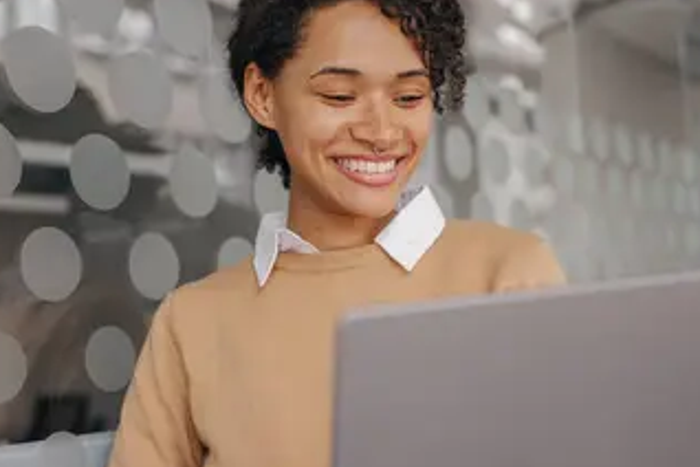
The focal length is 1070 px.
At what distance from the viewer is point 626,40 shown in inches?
105

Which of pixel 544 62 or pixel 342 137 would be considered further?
pixel 544 62

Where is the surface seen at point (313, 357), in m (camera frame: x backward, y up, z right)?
(-1.01, -0.12, -0.03)

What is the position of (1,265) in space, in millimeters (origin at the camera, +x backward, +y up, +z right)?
(-1157, -35, -381)

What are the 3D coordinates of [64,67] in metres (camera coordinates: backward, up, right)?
(-1.26, 0.19, -0.33)

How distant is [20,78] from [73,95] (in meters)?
0.07

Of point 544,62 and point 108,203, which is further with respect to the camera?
point 544,62

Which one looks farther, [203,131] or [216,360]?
[203,131]

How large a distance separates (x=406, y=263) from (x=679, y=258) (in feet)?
6.24

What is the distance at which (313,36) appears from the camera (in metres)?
1.07

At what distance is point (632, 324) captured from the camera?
2.55 feet

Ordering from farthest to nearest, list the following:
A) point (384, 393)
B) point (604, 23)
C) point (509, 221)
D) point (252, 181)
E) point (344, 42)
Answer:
1. point (604, 23)
2. point (509, 221)
3. point (252, 181)
4. point (344, 42)
5. point (384, 393)

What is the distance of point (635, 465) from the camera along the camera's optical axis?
0.82 meters

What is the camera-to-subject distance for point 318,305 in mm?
1033

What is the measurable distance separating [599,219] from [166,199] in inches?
52.4

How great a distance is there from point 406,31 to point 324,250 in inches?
9.1

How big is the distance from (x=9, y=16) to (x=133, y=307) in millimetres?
370

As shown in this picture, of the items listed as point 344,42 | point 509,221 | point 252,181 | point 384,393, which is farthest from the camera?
point 509,221

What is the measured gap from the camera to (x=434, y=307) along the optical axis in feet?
2.32

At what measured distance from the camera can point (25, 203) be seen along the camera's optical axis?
3.91ft

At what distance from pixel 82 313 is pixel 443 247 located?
18.1 inches

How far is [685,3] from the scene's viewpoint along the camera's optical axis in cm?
303

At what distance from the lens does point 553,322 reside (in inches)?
29.4
